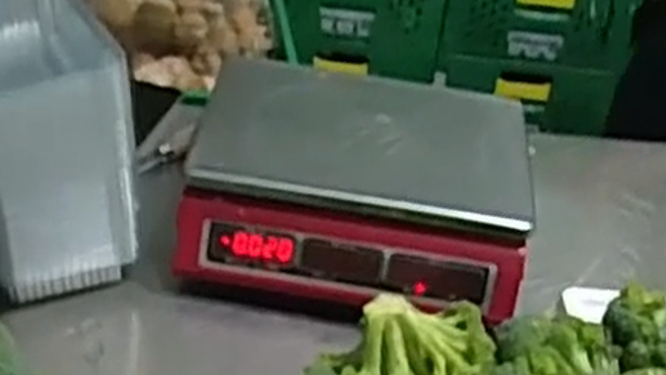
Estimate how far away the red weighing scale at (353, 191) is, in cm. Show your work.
Edges: (182, 165), (533, 219)
True span ≈ 31.5 cm
Span in pixels = √((533 - 182)² + (219 - 165)²) = 355 px
Focal length ≈ 1040 px
Depth = focal length · true span / span in pixels = 1040 · 31.5 / 355 = 92.3 cm
